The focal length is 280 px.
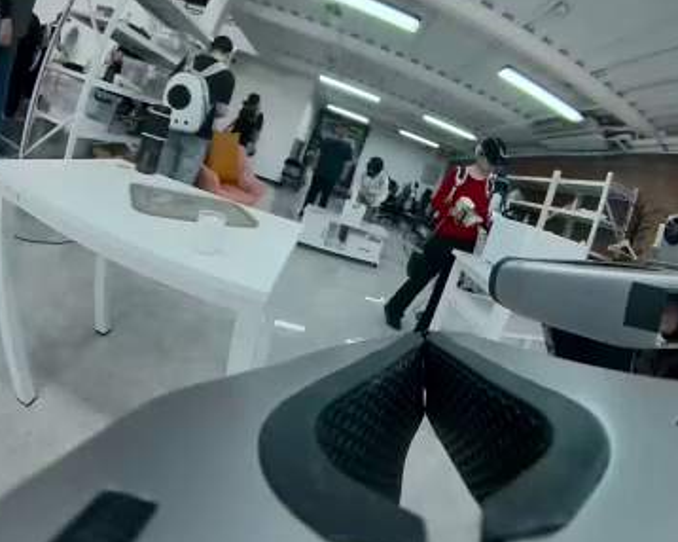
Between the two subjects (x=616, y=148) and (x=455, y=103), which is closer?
(x=616, y=148)

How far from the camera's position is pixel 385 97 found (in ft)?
14.620

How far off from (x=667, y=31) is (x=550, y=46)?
1.157m

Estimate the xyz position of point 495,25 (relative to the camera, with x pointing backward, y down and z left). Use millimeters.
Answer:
(-1658, -2157, -1292)

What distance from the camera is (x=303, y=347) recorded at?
1855 millimetres

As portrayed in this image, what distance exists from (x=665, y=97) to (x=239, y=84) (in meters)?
6.936

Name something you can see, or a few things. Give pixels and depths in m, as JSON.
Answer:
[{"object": "cup", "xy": [207, 232], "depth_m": 0.609}]

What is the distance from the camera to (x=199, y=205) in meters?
0.900

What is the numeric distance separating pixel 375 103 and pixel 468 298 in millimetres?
4455

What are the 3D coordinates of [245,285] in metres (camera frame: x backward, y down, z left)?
(-0.567, 0.030, 0.176)

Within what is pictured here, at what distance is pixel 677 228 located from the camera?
9.1 centimetres

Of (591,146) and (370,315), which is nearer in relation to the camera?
(370,315)

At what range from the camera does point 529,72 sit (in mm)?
2331

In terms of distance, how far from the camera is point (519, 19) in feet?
5.128

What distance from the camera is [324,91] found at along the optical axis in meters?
4.626

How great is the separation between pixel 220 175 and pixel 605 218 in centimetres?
417.6

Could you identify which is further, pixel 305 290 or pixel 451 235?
pixel 305 290

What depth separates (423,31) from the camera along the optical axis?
2489 millimetres
